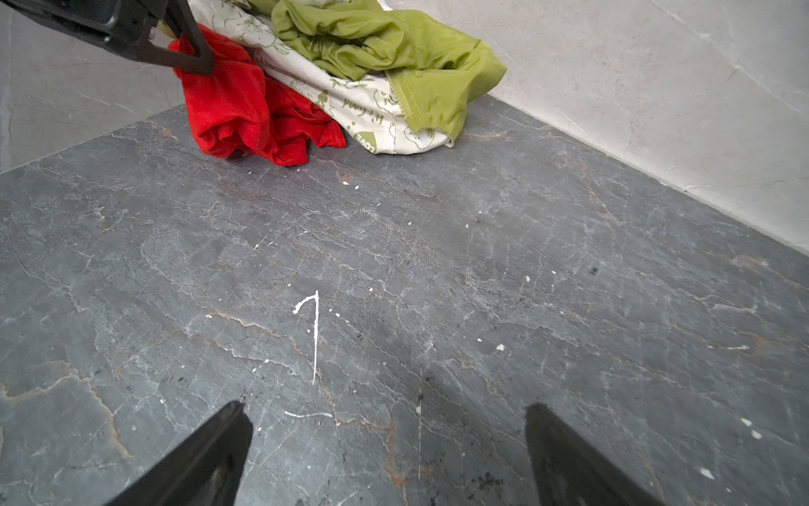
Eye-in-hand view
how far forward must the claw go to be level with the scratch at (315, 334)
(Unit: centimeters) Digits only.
11.0

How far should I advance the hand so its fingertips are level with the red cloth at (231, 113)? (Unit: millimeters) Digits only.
210

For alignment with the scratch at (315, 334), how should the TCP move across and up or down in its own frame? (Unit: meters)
left: 0.054, down: 0.066

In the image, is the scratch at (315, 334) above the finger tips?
yes

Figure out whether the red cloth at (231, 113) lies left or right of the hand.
left

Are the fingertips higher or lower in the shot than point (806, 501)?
higher

